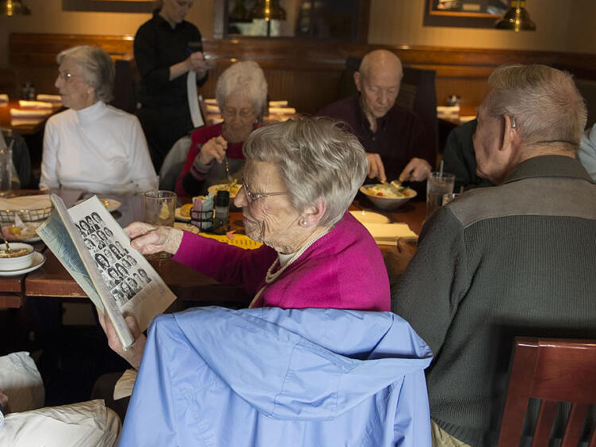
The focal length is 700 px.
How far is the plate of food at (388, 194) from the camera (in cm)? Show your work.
Opposite edges: (365, 196), (417, 192)
True size ≈ 20.8 cm
Size in the image = sqrt((417 - 365)^2 + (196 - 192)^2) = 52 px
Depth = focal length * true size / size in the image = 700 * 20.8 / 52 = 280.0 cm
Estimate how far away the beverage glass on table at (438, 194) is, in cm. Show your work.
Opposite edges: (433, 172), (430, 216)
True size ≈ 16.1 cm
Size in the image = sqrt((433 - 430)^2 + (216 - 172)^2) = 44 px
Depth = focal length * true size / size in the image = 700 * 16.1 / 44 = 256.1 cm
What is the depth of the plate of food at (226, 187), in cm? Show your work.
Opposite edges: (208, 187), (237, 193)
True size ≈ 11.3 cm
Size in the image = sqrt((237 - 208)^2 + (193 - 187)^2) = 30 px
Depth = focal length * true size / size in the image = 700 * 11.3 / 30 = 263.7 cm
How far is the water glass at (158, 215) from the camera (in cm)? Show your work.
Opposite edges: (160, 189), (160, 259)
True size ≈ 23.3 cm
Size in the image = 259 - 189 = 70 px
Depth = focal length * true size / size in the image = 700 * 23.3 / 70 = 233.0 cm
